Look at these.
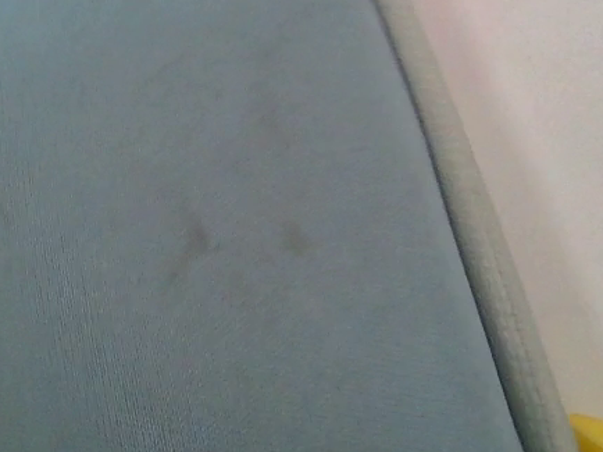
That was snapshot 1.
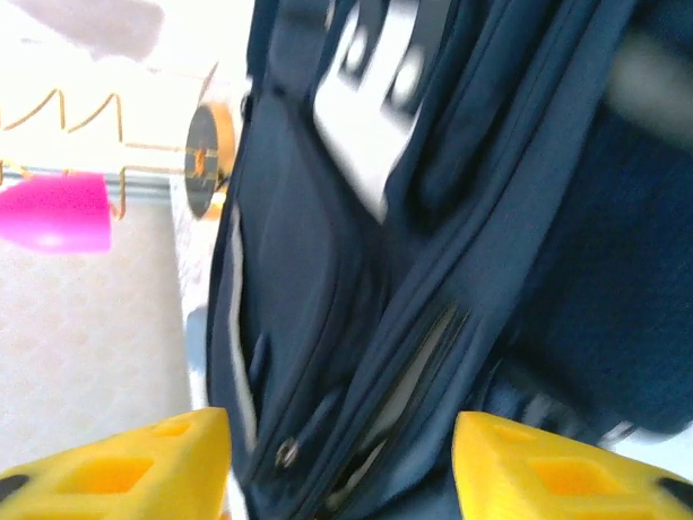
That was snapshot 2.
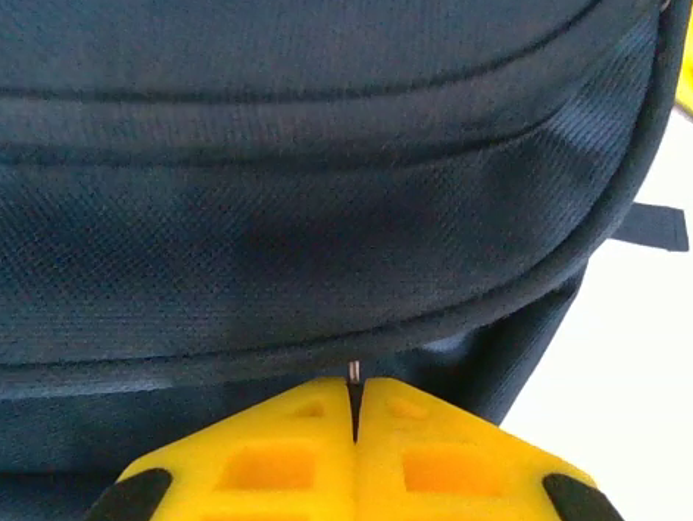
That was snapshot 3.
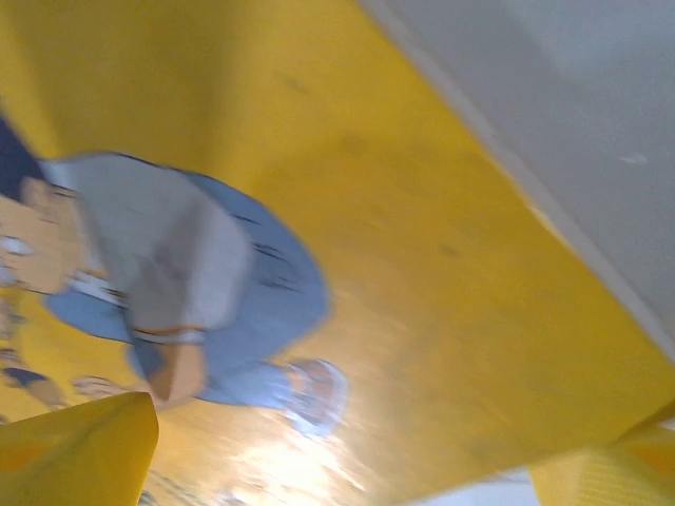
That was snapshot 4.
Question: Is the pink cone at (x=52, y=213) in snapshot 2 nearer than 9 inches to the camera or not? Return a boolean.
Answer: false

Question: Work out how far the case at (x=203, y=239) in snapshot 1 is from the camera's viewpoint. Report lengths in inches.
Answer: I'd estimate 3.3 inches.

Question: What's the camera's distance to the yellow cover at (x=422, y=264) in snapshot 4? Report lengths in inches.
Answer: It's 2.6 inches away.

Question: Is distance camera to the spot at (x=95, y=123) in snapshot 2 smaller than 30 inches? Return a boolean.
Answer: true

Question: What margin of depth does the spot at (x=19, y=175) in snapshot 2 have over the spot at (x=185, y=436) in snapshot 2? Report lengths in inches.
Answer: It's 16.0 inches deeper.

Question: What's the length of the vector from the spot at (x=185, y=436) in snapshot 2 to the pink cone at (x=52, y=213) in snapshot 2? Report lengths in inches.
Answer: roughly 17.3 inches

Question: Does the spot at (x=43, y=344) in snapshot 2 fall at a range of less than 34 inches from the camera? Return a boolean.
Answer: true

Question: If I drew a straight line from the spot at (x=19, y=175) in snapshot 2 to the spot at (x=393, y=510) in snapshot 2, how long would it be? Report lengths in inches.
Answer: Best guess: 20.9 inches.

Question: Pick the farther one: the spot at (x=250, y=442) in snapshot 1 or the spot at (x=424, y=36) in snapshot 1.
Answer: The spot at (x=424, y=36) in snapshot 1 is the more distant one.

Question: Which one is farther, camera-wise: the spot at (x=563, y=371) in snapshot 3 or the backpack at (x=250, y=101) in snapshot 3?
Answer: That would be the spot at (x=563, y=371) in snapshot 3.

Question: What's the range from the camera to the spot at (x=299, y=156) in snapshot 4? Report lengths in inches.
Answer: Estimated at 2.4 inches.

